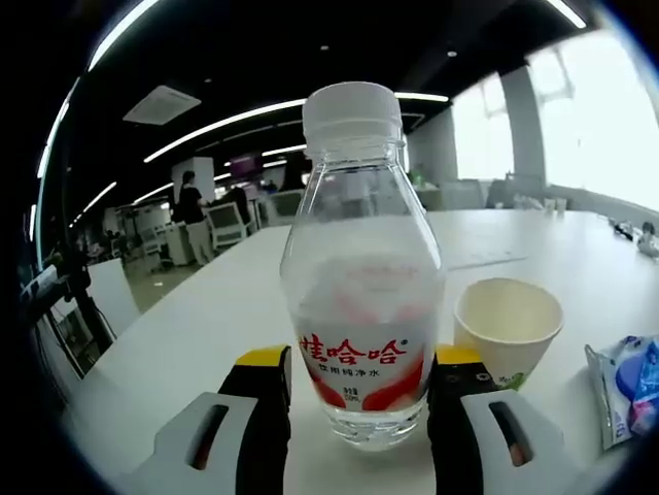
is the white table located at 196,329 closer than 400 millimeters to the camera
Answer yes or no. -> yes
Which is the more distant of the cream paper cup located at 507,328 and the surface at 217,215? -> surface at 217,215
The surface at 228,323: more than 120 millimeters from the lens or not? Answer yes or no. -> yes
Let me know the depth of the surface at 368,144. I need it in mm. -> 62
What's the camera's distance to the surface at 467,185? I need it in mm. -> 1793
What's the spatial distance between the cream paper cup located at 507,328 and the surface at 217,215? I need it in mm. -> 2913
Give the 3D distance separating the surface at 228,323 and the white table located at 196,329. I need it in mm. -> 51
